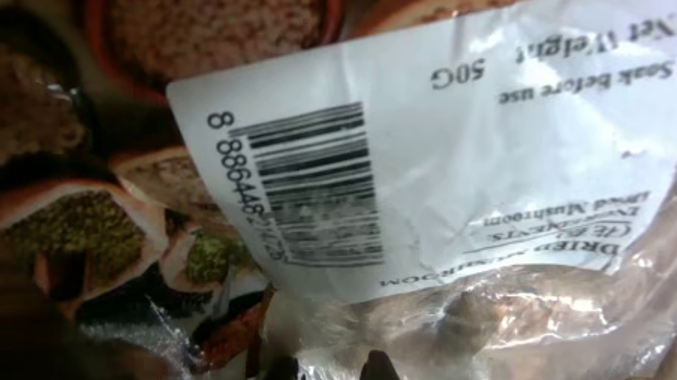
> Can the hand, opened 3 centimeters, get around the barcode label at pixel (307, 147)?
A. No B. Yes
B
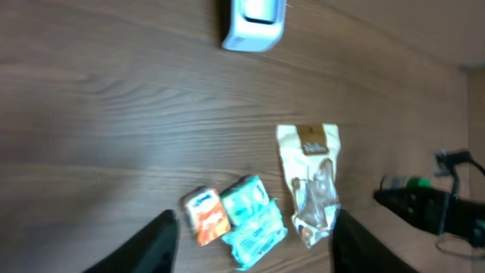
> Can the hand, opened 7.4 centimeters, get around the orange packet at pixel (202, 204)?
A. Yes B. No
A
